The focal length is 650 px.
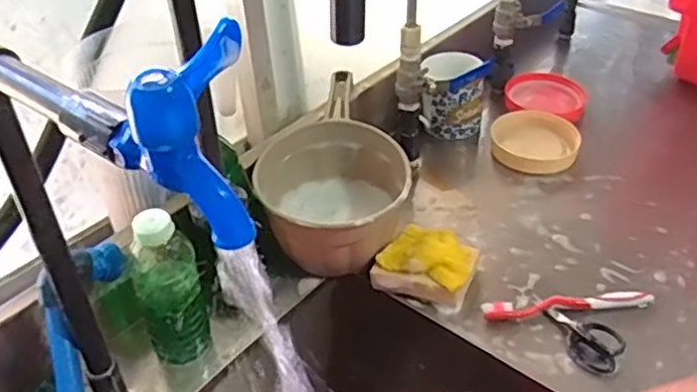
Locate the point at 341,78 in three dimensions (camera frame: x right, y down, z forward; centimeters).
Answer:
(-0.9, -15.9, 87.4)

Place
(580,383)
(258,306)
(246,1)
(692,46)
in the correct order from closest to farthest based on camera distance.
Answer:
(258,306) → (580,383) → (246,1) → (692,46)

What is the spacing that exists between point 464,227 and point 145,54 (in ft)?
1.363

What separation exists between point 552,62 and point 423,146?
37.7 cm

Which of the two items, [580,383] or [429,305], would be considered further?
[429,305]

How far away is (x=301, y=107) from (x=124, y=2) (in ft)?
1.012

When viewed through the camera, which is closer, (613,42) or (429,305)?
(429,305)

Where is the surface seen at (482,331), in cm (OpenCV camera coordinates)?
(13.8, 13.9, 66.7)

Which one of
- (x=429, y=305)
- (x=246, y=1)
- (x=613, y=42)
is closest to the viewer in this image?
(x=429, y=305)

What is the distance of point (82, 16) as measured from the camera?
0.673 metres

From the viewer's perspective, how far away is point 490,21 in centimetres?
97.0

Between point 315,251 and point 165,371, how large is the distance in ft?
0.615

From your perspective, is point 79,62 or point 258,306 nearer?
point 258,306

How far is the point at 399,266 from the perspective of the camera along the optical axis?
0.696 metres

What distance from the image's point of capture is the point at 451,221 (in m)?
0.802

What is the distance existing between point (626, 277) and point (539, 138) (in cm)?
27.0

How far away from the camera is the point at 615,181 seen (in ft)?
2.782

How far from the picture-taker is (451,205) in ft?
2.727

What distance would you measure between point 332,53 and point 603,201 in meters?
1.118

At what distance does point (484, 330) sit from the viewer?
0.667 meters

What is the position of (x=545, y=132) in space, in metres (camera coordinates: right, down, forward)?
(0.287, -0.093, 0.923)

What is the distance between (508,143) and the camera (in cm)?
90.3

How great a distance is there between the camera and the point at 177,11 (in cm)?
49.6
